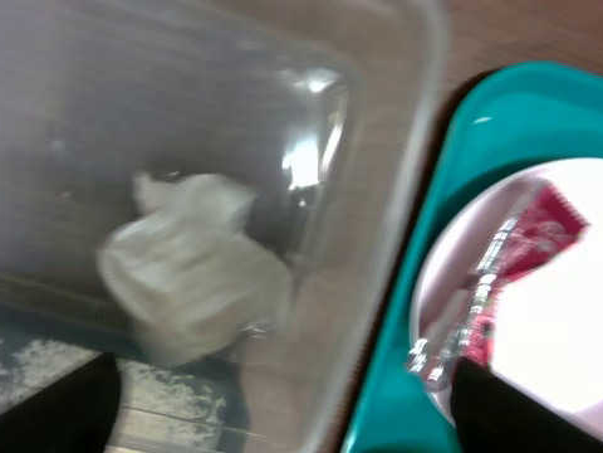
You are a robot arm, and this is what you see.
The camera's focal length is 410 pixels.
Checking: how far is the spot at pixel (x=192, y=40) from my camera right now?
21.8cm.
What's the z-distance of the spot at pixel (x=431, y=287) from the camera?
24.2cm.
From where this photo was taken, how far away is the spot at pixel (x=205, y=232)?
19.7cm.
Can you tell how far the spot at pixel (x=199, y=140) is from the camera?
22.8cm.
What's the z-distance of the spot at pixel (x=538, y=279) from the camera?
25.9cm.
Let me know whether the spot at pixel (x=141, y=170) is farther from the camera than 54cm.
No.
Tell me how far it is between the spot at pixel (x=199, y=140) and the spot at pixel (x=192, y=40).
5.3cm.
